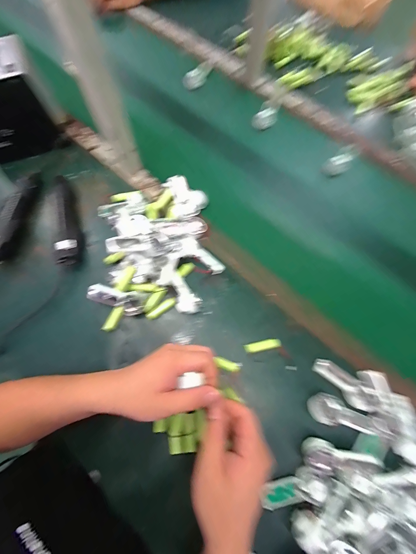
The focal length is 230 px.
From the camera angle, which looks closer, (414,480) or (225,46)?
(414,480)

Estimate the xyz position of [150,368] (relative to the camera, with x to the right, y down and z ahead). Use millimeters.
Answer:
(-70, 112, 286)

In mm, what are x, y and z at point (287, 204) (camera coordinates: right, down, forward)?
(200, -182, 589)

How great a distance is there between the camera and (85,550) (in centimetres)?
41.3

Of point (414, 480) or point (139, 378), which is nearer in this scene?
point (139, 378)

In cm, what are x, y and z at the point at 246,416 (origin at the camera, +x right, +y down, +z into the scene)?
(4.5, 16.3, 27.3)

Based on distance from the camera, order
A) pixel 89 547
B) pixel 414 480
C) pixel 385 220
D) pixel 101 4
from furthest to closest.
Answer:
pixel 101 4 > pixel 385 220 > pixel 89 547 > pixel 414 480

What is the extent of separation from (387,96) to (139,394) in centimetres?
88.9

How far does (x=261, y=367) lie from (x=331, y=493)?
185 millimetres

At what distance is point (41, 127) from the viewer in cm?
49.5

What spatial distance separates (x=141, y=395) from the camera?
276mm

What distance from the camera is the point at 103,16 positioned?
2.347ft

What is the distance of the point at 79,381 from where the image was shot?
0.31 metres

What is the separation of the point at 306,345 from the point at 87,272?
1.375 feet

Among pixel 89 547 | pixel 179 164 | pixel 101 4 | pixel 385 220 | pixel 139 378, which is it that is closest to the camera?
pixel 139 378

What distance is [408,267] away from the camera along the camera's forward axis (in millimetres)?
494

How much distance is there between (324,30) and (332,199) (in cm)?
53.6

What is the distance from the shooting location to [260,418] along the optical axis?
14.75 inches

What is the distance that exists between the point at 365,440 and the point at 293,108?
2.407ft

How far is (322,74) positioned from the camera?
652 mm

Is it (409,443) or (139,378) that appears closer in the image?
(139,378)

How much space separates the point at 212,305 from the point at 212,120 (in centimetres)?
47.7

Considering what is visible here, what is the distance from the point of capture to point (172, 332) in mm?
422
